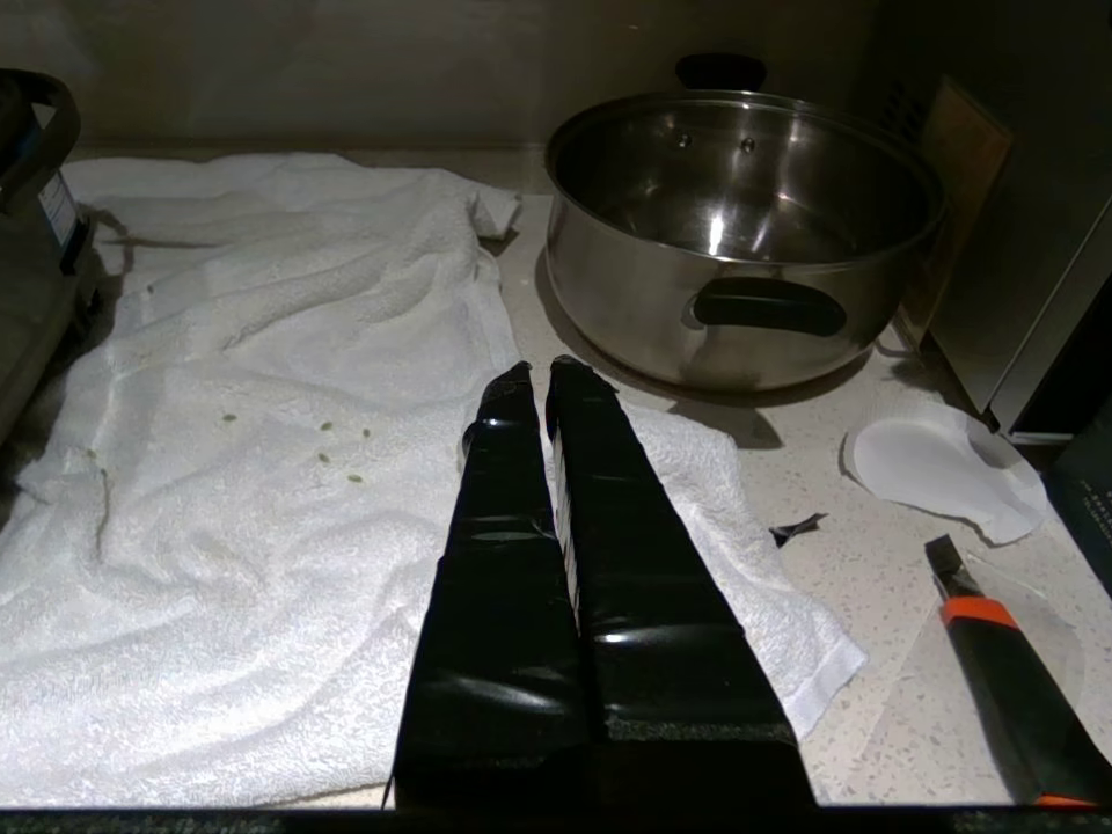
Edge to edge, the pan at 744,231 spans 22.5 centimeters.
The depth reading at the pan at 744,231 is 58.3 centimeters.
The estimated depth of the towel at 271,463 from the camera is 43.3 centimeters.
